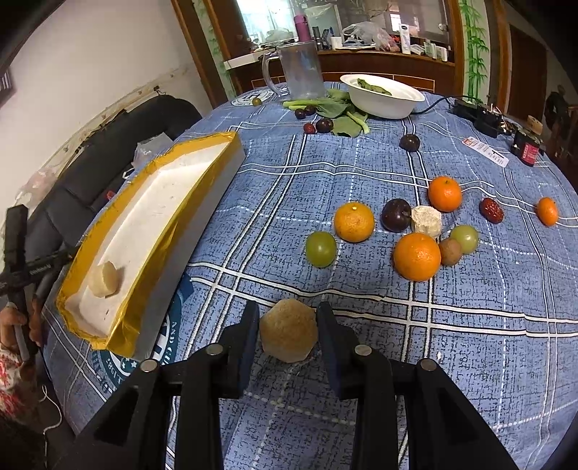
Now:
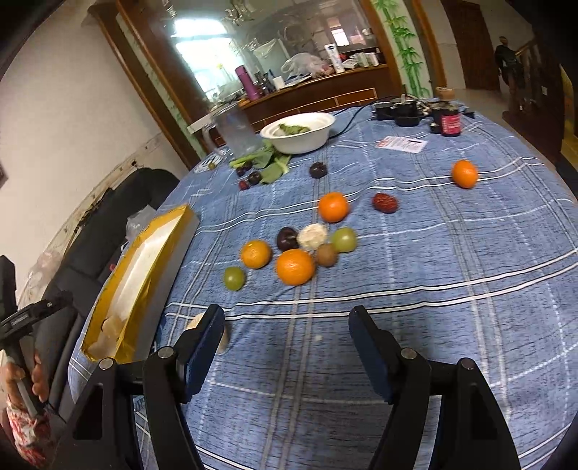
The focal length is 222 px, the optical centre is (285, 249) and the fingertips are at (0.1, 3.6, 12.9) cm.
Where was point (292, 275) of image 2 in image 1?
[424, 269]
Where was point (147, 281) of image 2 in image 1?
[172, 224]
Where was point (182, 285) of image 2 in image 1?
[223, 239]
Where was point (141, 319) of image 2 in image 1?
[155, 282]
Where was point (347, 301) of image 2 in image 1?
[466, 314]
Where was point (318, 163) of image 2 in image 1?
[412, 135]
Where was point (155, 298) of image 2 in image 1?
[177, 251]
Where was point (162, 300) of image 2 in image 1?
[185, 255]
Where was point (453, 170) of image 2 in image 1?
[538, 202]
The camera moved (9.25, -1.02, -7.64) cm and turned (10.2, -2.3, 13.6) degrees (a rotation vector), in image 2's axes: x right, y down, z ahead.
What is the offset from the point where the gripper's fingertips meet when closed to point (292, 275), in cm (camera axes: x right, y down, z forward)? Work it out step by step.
In image 1: (424, 269)
Lens distortion: too large to triangulate
Estimated depth ≈ 19.7 cm
Right of the camera = (x - centre x) × depth / focal length = (292 - 285) × 19.7 / 222 = 0.6 cm
Down from the camera = (y - centre y) × depth / focal length = (275 - 249) × 19.7 / 222 = 2.3 cm
Offset = (right, down, depth) - fingertips = (0.6, 2.3, 19.7) - (0.1, 3.6, 12.9) = (0.5, -1.3, 6.8) cm
Between the fingers? no
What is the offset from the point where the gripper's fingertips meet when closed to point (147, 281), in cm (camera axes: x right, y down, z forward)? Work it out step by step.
In image 1: (172, 224)
Lens distortion: too large to triangulate
Estimated depth ≈ 24.6 cm
Right of the camera ≈ -17.9 cm
Down from the camera ≈ 4.2 cm
Offset = (right, down, depth) - fingertips = (-17.9, 4.2, 24.6) - (0.1, 3.6, 12.9) = (-18.0, 0.6, 11.7) cm
Between the fingers? no
